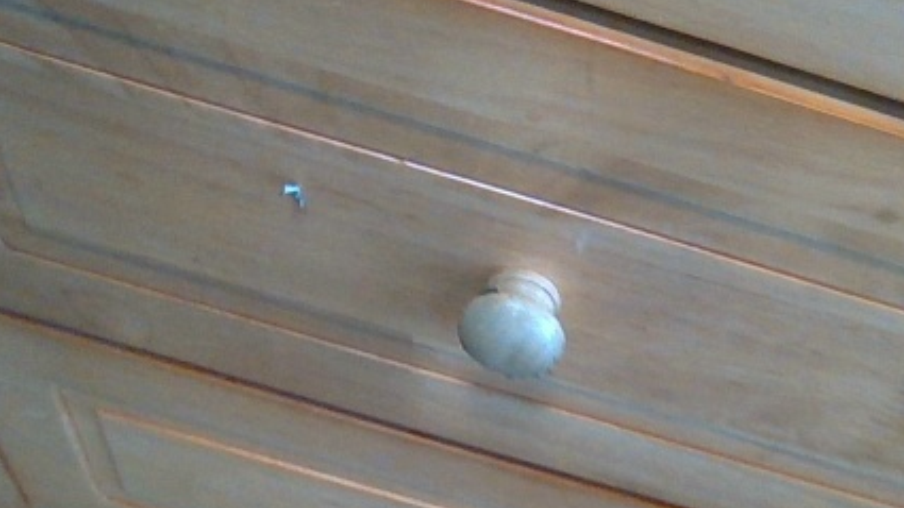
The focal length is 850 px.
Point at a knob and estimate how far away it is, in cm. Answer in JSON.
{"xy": [511, 330], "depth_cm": 19.4}
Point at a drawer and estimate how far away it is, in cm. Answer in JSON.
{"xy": [164, 453], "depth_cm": 31.1}
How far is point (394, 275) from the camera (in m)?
0.213
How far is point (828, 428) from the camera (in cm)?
22.3
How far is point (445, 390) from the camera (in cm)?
24.5
